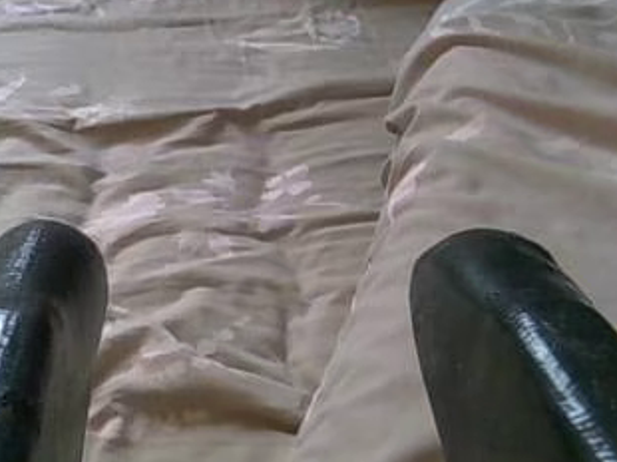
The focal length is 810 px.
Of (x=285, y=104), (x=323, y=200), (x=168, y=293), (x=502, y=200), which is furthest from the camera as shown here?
(x=285, y=104)

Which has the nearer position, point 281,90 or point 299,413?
point 299,413

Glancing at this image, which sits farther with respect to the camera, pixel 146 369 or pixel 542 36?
pixel 542 36

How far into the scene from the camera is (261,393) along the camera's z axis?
0.48 metres

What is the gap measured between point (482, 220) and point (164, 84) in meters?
0.39

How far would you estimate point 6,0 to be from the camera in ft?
2.81

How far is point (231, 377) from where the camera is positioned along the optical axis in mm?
485

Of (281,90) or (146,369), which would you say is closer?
(146,369)

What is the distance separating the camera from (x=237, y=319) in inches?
21.23

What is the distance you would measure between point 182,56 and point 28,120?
17.0 centimetres

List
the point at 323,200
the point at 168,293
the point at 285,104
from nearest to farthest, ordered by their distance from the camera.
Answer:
the point at 168,293 → the point at 323,200 → the point at 285,104

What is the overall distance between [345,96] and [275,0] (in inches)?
7.47

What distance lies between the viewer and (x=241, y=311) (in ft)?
1.79

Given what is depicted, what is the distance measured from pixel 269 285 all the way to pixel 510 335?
0.49 meters

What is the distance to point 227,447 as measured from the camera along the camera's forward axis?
45.9 centimetres

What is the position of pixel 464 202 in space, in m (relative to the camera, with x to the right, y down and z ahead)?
(0.088, -0.016, 0.479)

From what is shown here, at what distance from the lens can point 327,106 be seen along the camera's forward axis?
73.0 centimetres

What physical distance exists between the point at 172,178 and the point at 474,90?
245 mm

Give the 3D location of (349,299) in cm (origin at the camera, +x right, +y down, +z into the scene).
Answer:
(2.6, 4.7, 56.1)

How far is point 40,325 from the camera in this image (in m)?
0.07

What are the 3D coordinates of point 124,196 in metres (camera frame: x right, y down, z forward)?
(-0.147, -0.028, 0.632)

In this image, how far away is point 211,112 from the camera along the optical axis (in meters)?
0.72

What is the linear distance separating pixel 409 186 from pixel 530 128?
83 mm
